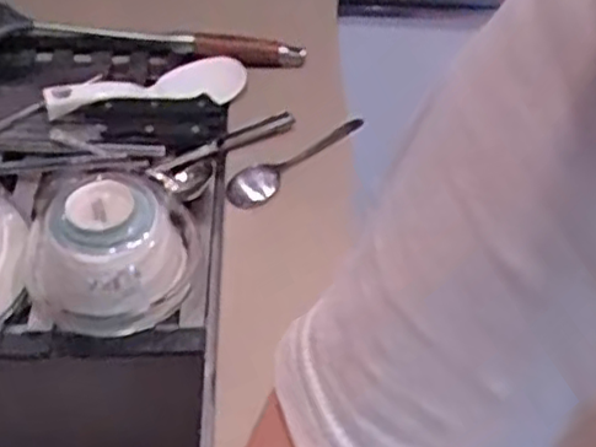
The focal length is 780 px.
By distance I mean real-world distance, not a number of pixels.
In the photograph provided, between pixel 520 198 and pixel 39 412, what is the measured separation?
58.6 cm

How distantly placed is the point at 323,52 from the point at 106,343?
0.409 metres

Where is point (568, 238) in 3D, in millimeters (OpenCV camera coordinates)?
(61, 3, 174)

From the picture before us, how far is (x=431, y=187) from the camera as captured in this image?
0.653 ft

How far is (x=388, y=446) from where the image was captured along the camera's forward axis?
219 millimetres

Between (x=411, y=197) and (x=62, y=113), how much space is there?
22.54 inches

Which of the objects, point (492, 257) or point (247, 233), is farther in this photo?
point (247, 233)

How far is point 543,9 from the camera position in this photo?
17.9 centimetres

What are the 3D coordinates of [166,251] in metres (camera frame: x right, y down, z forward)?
(-0.100, 0.021, 0.598)

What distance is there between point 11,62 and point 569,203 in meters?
0.654

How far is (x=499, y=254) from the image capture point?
184 millimetres

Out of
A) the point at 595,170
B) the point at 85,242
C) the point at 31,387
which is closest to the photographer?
the point at 595,170

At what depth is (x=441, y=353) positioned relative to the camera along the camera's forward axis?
0.656ft

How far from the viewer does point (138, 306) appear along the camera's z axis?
1.933 feet

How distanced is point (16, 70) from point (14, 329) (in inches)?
10.52

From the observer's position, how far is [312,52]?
0.812 m

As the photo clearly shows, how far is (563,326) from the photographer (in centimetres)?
18.7

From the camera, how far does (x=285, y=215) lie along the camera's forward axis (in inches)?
27.65

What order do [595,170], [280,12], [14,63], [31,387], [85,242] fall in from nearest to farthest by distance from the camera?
[595,170] < [85,242] < [31,387] < [14,63] < [280,12]

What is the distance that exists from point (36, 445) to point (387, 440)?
57.1 centimetres

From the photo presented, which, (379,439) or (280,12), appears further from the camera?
(280,12)

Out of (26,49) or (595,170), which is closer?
(595,170)

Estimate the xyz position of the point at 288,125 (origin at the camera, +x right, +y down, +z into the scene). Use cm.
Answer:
(-0.9, -9.4, 74.8)
